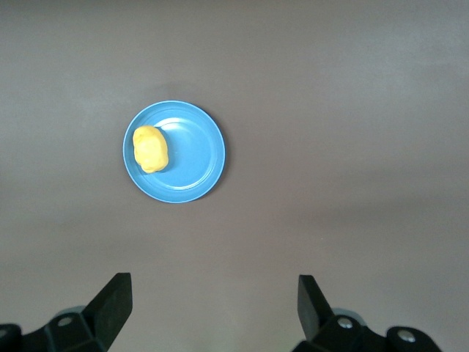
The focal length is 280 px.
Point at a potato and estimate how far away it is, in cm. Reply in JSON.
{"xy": [152, 149], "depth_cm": 51.8}
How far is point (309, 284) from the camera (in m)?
0.133
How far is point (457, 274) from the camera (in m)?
0.598
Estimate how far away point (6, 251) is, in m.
0.619
